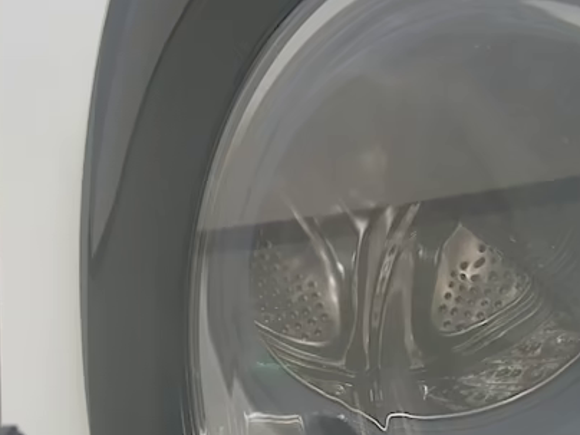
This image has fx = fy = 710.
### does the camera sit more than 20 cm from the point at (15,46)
Yep.

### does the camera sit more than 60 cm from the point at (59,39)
Nope.

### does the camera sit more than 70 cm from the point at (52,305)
Nope.

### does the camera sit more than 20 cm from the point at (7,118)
Yep.

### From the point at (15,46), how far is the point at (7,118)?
My estimate is 40 mm.

